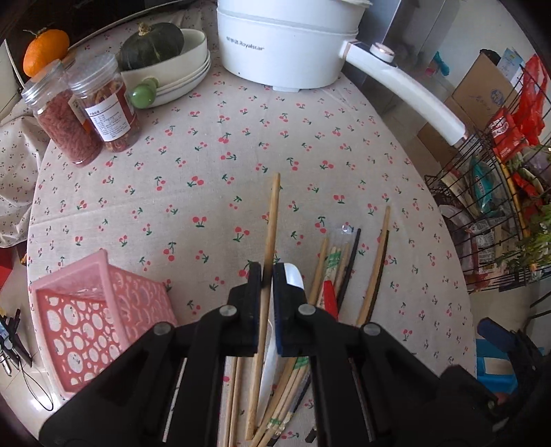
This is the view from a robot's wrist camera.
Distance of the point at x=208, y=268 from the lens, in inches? Approx. 7 in.
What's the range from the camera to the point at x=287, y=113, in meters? Approx. 0.27 m.
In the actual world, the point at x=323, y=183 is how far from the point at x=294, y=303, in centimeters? Approx. 17 cm.
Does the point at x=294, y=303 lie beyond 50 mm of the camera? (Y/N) Y.
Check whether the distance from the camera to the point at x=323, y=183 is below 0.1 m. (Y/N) N.
